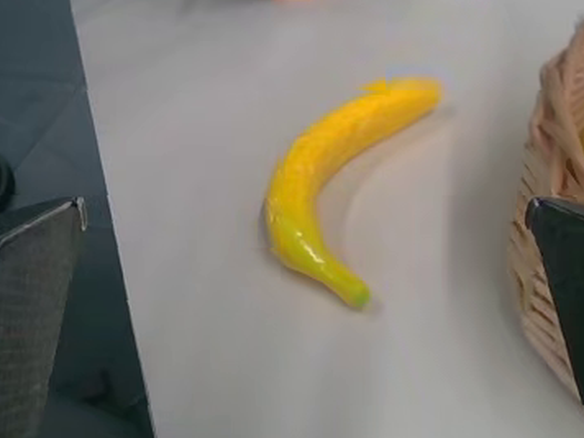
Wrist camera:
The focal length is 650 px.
The banana at pixel (302, 176) is at a depth of 324 mm.
The spot at pixel (151, 287) is at a depth of 335 mm.
The spot at pixel (565, 317) is at a depth of 95 mm.
